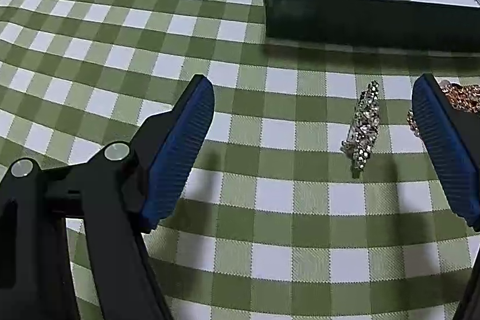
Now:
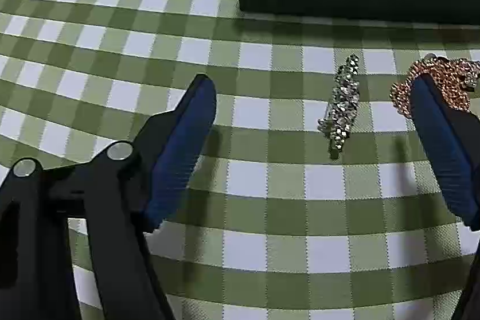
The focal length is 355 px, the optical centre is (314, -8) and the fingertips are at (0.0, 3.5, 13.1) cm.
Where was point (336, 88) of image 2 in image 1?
[358, 112]
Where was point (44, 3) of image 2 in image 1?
[70, 21]
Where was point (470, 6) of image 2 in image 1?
out of view
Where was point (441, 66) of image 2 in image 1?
[455, 92]
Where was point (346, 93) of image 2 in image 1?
[367, 117]
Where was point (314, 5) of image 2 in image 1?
[336, 33]
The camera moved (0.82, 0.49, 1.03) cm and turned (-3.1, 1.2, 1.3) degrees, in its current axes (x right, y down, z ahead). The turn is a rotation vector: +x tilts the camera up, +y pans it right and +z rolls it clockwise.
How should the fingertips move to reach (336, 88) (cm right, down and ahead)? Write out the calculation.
Same point in image 1: (358, 112)
Lens distortion: too large to triangulate
Depth ≈ 14.4 cm
Right of the camera = (x − centre x) × depth ÷ focal length = (336 − 314) × 14.4 ÷ 355 = 0.9 cm
Down from the camera = (y − centre y) × depth ÷ focal length = (88 − (-8)) × 14.4 ÷ 355 = 3.9 cm
Offset = (right, down, depth) − fingertips = (0.9, 3.9, 14.4) − (0.0, 3.5, 13.1) = (0.9, 0.4, 1.3) cm
Would the fingertips close on that exact spot? maybe
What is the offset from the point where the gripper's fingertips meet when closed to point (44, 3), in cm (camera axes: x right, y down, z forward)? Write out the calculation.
Same point in image 1: (70, 21)
Lens distortion: too large to triangulate
Depth ≈ 16.5 cm
Right of the camera ≈ -16.0 cm
Down from the camera ≈ 0.7 cm
Offset = (right, down, depth) − fingertips = (-16.0, 0.7, 16.5) − (0.0, 3.5, 13.1) = (-16.0, -2.8, 3.4) cm
Would the fingertips close on that exact spot? no
